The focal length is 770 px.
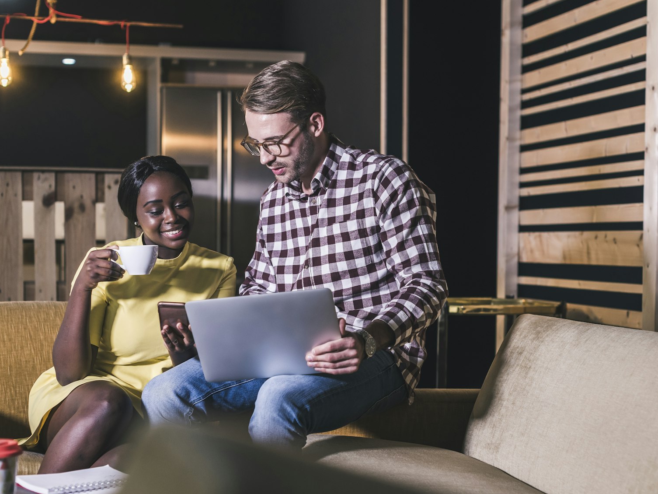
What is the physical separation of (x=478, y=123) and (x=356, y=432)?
2.26 m

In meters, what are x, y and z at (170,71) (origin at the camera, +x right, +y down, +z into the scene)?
(-1.24, -1.37, 6.12)

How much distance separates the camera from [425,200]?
2048mm

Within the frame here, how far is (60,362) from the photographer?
84.1 inches

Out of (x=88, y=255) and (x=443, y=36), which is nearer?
(x=88, y=255)

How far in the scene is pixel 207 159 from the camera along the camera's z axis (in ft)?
18.9

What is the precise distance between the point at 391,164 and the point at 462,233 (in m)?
1.97

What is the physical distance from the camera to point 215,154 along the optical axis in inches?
227

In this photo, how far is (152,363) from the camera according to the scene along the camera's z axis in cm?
227

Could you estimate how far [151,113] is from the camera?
246 inches

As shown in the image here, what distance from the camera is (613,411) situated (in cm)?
150

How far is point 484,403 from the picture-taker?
1.97 metres

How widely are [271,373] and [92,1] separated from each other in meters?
5.23

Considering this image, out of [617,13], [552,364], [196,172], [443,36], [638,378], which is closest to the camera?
[638,378]

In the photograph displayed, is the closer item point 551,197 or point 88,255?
point 88,255

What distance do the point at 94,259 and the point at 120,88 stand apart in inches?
187

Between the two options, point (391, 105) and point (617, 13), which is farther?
point (391, 105)

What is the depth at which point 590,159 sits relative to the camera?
3.36 m

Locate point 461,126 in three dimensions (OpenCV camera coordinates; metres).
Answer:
(0.68, -0.62, 3.96)

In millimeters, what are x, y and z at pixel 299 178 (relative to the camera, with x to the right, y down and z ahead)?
(-85, -195, 2218)

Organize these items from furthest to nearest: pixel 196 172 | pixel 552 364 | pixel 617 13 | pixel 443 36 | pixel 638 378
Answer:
pixel 196 172
pixel 443 36
pixel 617 13
pixel 552 364
pixel 638 378

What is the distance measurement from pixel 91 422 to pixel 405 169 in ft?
3.40

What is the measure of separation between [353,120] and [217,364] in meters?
3.14
